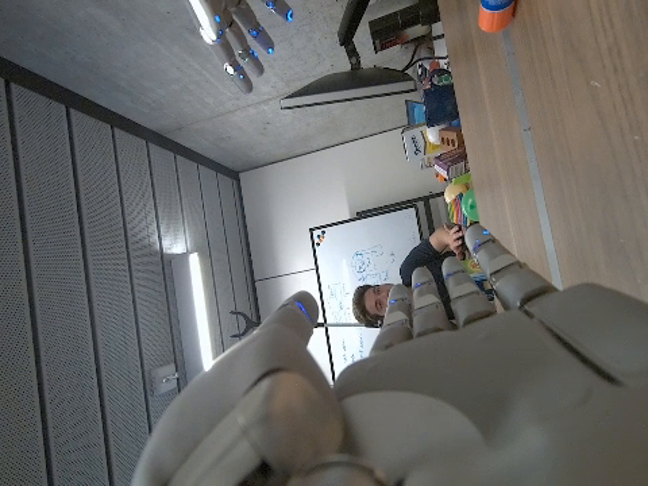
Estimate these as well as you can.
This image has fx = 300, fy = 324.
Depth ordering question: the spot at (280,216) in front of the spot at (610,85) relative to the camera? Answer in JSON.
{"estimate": false}
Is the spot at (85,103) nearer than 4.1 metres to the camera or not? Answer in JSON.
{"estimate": true}
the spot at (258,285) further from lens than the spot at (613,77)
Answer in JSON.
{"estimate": true}
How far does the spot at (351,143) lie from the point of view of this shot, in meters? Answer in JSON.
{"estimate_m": 2.47}
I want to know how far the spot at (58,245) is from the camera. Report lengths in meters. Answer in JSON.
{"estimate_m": 1.66}
